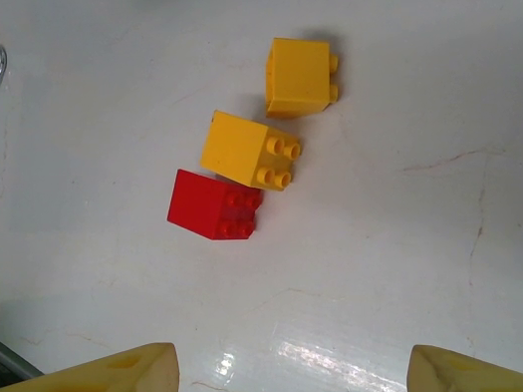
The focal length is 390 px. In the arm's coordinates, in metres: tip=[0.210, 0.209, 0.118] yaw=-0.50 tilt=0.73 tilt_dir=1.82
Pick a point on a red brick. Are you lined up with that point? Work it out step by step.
Red brick: pixel (212, 207)
Going straight down, the gripper lands at: (410, 305)
Offset right in the image ≈ -0.096 m
Offset up in the image ≈ 0.048 m
Image right, in the arm's axes = (cos(yaw), sin(yaw)) = (cos(-0.50), sin(-0.50)) = (0.878, -0.479)
Image up, in the arm's axes = (-sin(yaw), cos(yaw)) = (0.479, 0.878)
Move = offset right * image right + offset up * image up = -0.096 * (0.878, -0.479) + 0.048 * (0.479, 0.878) = (-0.061, 0.088) m
Goal = tip + move = (0.210, 0.209) + (-0.061, 0.088) = (0.149, 0.297) m
Length of the move = sqrt((-0.061)^2 + 0.088^2) = 0.107 m
Lined up (within 0.02 m)? 0.107 >= 0.02, so no
